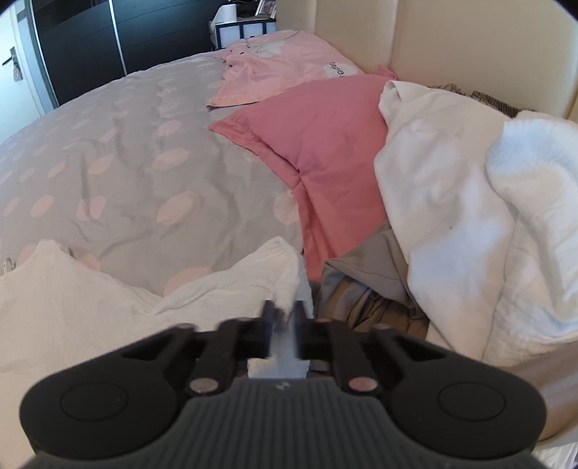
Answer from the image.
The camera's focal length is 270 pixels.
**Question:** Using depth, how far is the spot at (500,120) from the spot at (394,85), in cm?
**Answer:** About 19.8 cm.

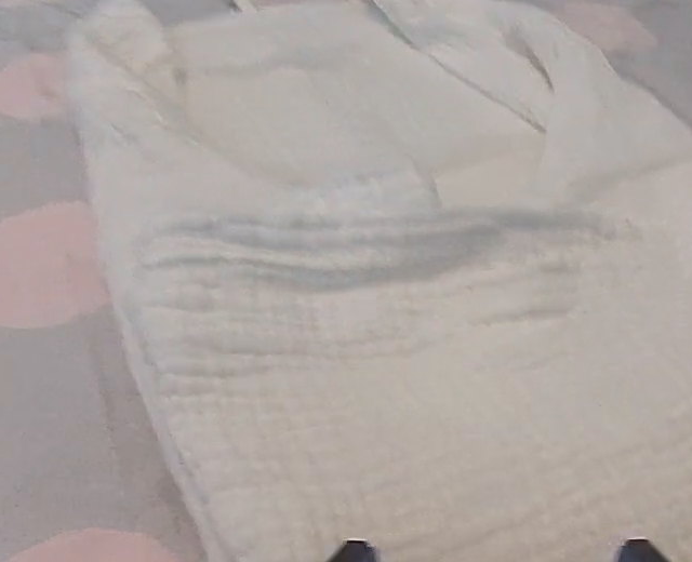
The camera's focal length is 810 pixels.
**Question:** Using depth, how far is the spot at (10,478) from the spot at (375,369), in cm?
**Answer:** About 11.4 cm.

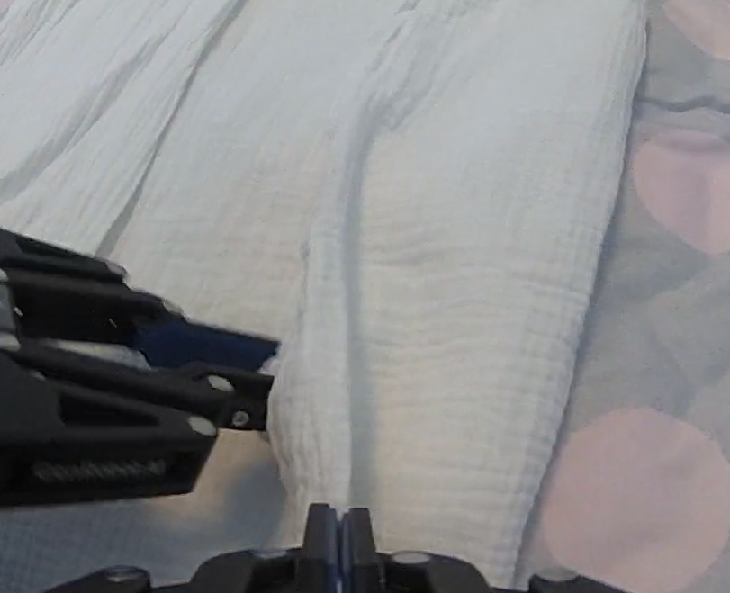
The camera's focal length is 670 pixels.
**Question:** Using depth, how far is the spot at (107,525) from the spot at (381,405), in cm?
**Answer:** About 11.2 cm.

